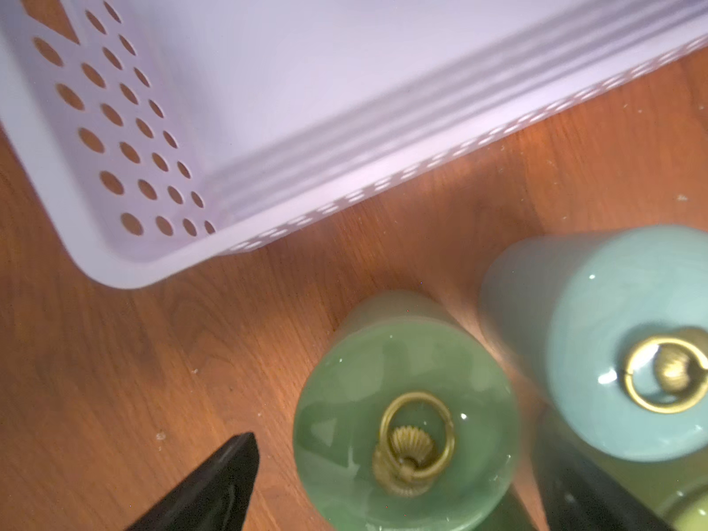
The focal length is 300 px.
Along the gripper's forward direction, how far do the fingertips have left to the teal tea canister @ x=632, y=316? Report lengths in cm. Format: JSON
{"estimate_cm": 1.6}
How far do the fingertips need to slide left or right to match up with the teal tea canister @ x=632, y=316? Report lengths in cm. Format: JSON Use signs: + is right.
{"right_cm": 7.4}
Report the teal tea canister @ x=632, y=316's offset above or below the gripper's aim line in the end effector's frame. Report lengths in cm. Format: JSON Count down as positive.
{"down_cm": -3.4}
